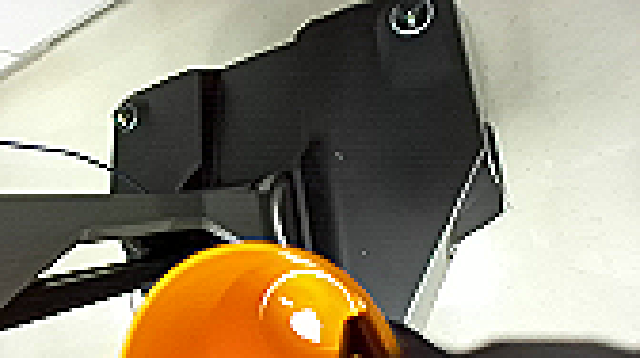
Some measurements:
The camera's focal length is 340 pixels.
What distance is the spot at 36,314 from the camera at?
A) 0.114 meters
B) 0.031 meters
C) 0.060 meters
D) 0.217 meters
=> D
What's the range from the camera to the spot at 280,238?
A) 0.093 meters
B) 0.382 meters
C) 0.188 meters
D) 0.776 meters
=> B
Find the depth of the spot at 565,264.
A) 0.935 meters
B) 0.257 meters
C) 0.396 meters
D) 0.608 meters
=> D
